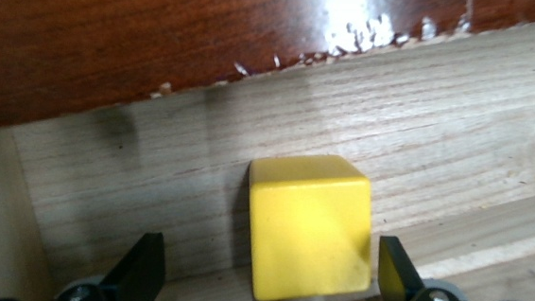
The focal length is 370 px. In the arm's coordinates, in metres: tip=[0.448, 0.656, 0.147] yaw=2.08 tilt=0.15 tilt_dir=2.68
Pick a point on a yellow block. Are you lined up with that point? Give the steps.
Yellow block: at (310, 225)
Going straight down, the gripper lands at: (275, 244)
Offset right in the picture ≈ 0.013 m
Offset up in the picture ≈ 0.013 m
Picture right, in the arm's axes = (cos(yaw), sin(yaw)) = (cos(2.08), sin(2.08)) = (-0.487, 0.873)
Picture up, in the arm's axes = (-sin(yaw), cos(yaw)) = (-0.873, -0.487)
Move = offset right × picture right + offset up × picture up = 0.013 × (-0.487, 0.873) + 0.013 × (-0.873, -0.487) = (-0.018, 0.005) m
New position = tip + move = (0.448, 0.656) + (-0.018, 0.005) = (0.430, 0.661) m
Length of the move = √((-0.018)² + 0.005²) = 0.019 m
Lined up (within 0.02 m)? 0.019 < 0.02, so yes
